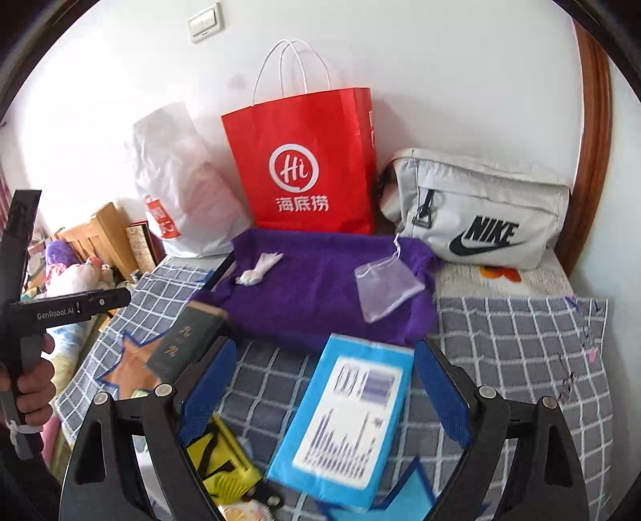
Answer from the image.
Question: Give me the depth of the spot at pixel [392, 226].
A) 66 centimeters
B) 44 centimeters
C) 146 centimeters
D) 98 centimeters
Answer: B)

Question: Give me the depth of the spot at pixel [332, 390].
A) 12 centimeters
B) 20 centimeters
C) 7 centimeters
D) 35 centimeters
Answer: B)

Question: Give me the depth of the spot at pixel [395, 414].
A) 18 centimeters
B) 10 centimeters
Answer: A)

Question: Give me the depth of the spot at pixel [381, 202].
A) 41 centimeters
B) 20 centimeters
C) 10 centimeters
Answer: A)

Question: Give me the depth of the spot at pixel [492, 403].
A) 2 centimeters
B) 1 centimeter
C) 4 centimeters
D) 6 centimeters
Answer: D)

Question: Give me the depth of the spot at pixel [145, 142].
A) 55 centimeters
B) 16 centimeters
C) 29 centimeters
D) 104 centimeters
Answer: C)

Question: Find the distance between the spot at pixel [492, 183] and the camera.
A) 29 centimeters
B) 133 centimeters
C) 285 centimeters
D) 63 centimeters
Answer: A)

